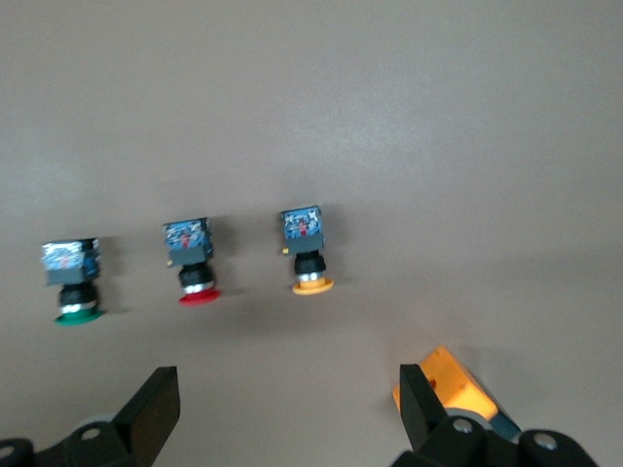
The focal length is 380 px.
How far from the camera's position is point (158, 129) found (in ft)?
1.141

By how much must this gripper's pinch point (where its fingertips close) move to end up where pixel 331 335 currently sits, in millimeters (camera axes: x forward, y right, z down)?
(217, 29, 41)

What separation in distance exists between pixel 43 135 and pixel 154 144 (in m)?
0.104

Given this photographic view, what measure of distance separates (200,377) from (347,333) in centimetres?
15.9

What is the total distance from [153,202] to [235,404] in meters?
0.222

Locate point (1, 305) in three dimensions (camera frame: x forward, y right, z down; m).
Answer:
(0.374, -0.313, 0.070)

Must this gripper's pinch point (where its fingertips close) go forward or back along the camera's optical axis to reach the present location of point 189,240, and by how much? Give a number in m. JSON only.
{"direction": "forward", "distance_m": 0.175}

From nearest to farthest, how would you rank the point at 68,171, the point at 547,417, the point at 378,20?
the point at 378,20 → the point at 68,171 → the point at 547,417

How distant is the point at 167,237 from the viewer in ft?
1.111

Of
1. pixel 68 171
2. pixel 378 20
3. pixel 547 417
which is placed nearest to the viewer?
pixel 378 20

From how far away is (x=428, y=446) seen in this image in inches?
3.75

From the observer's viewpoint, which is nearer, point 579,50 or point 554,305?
point 579,50

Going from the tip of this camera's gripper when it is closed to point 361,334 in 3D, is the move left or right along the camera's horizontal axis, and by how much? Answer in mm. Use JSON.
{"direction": "right", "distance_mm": 59}

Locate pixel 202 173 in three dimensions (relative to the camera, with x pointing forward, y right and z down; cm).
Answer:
(35.5, -10.5, -5.8)

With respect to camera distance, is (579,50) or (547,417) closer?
(579,50)

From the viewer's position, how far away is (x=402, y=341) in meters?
0.381

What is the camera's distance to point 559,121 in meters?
0.346

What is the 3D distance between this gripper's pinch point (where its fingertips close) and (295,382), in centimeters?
24.3

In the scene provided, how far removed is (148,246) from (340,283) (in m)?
0.191

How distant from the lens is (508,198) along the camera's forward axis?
35.8 cm

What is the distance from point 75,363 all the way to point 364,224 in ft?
1.075

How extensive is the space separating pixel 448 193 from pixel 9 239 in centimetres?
42.8

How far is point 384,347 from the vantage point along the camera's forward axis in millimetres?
382

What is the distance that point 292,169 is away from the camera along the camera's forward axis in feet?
1.164

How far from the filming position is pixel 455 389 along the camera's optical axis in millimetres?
318

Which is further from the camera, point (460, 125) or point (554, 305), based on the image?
point (554, 305)

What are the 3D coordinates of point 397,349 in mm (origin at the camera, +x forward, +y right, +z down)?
(382, 85, 117)
